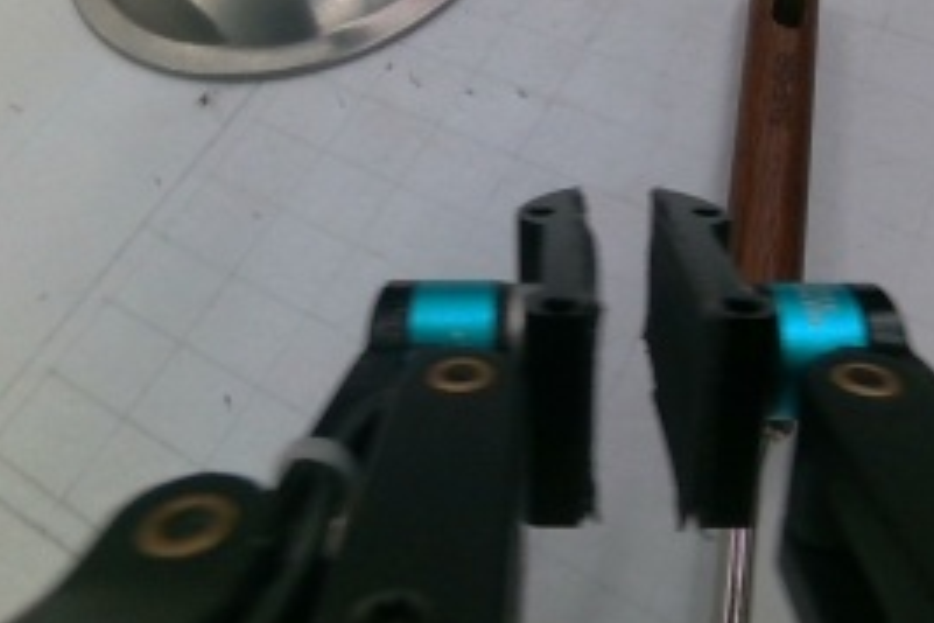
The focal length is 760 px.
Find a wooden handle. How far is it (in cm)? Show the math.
Location: (778, 117)
Opposite edges: (741, 116), (811, 121)
Apparent size = √((811 − 741)² + (121 − 116)²) = 70 px
Physical size ≈ 1.6 cm
Depth = focal length × physical size ÷ apparent size = 760 × 1.6 ÷ 70 = 17.4 cm
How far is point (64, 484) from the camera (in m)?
0.162
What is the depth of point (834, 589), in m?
0.063
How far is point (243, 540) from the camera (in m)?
0.054
